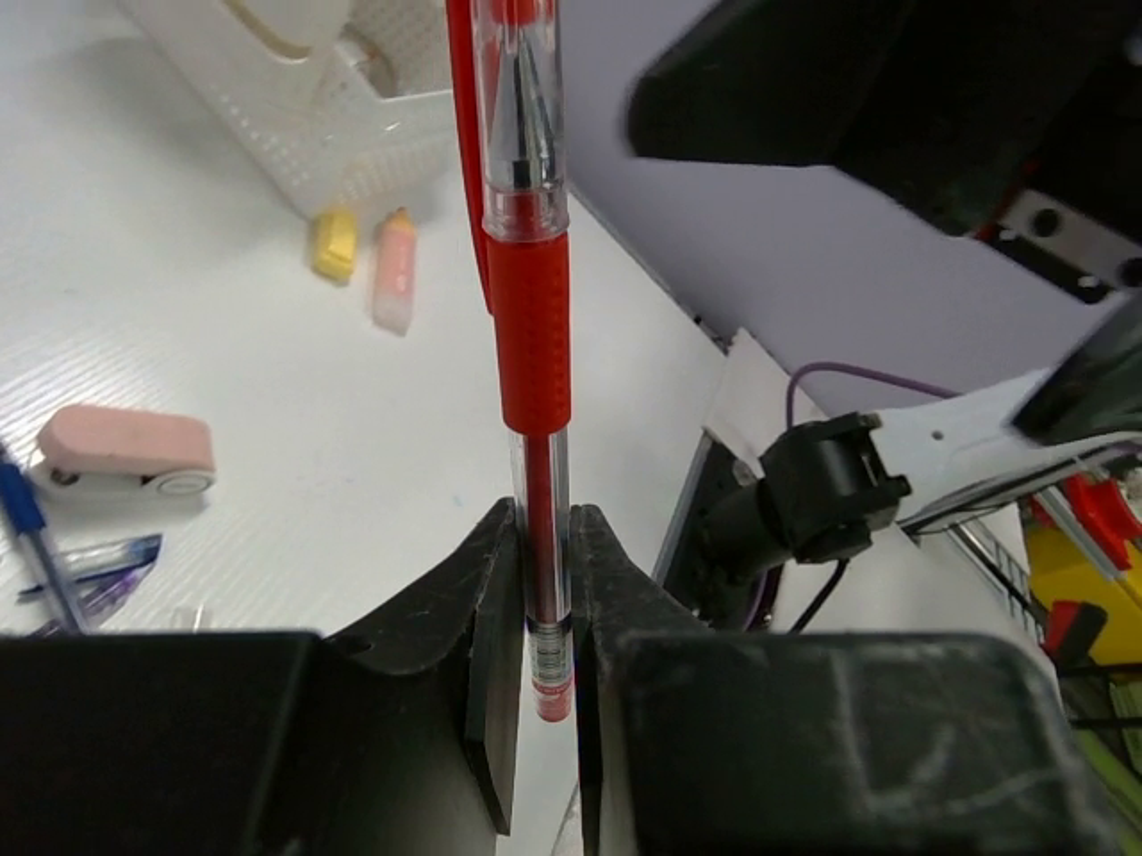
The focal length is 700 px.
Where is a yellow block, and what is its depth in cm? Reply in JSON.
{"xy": [334, 245], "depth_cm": 41.7}
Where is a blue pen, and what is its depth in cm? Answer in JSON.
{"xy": [27, 526], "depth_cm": 25.9}
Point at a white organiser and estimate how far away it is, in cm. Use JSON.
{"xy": [304, 125], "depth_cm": 38.5}
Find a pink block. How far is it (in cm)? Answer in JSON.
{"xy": [395, 271], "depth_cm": 44.4}
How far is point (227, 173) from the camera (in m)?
0.41
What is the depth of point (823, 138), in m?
0.16
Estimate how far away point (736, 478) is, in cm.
59.6
